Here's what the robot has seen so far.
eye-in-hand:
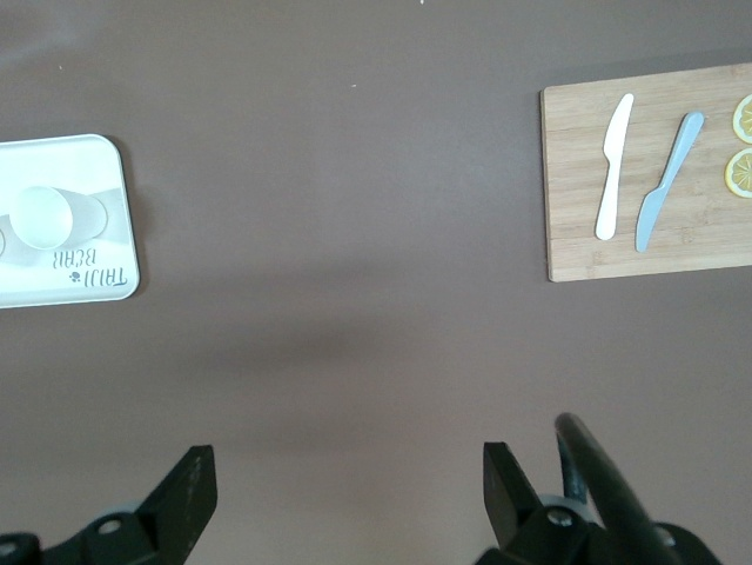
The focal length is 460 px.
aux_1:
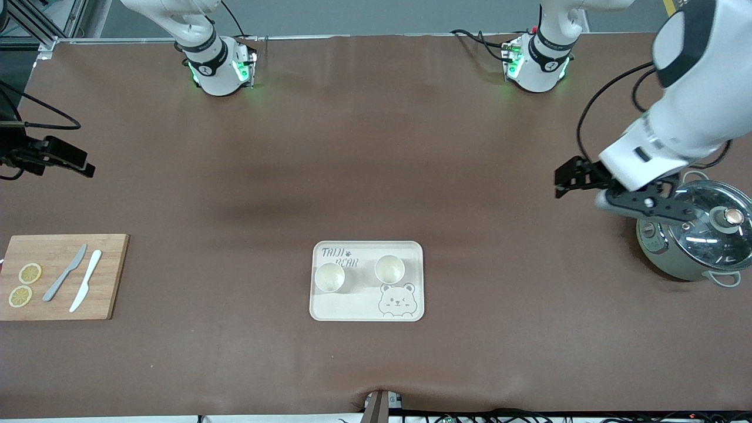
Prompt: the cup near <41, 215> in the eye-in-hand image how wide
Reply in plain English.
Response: Roughly 69mm.

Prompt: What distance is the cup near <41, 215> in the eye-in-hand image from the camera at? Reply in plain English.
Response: 554mm or so.

